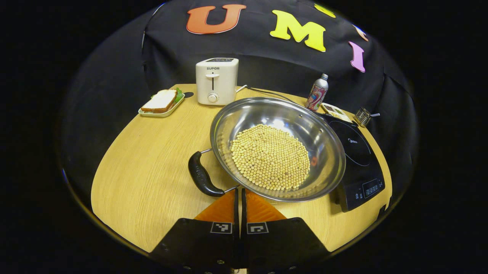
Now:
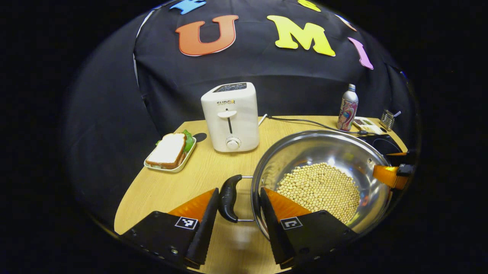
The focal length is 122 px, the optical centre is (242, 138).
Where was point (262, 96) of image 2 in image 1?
[247, 72]
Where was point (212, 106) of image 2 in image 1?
[203, 69]
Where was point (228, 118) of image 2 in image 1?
[212, 79]
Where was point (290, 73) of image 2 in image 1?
[276, 57]
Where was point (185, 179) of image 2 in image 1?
[171, 121]
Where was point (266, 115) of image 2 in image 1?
[245, 86]
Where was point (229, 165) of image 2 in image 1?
[206, 114]
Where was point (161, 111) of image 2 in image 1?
[156, 76]
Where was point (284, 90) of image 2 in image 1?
[267, 70]
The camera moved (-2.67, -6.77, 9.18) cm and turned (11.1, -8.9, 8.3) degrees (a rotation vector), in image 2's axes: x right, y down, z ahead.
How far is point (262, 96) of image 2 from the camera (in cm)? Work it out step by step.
In image 1: (247, 72)
Lens distortion: too large to triangulate
Depth by eye: about 51.0 cm
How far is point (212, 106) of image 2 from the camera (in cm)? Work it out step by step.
In image 1: (203, 69)
Lens distortion: too large to triangulate
Depth by eye: about 21.8 cm
